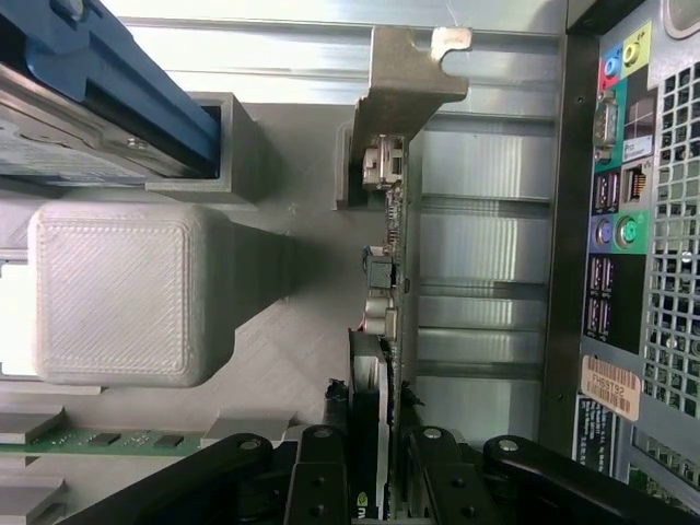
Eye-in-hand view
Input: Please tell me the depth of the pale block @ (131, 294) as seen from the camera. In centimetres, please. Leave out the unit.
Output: 6.3
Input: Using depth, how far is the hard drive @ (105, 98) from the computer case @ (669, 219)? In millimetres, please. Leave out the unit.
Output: 171
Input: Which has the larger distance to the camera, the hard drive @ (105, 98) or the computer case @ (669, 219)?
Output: computer case
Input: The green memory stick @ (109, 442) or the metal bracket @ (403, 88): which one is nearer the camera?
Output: metal bracket
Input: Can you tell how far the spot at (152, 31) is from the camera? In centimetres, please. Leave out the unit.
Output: 20.6
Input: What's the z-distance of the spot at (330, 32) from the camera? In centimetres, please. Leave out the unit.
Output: 20.5
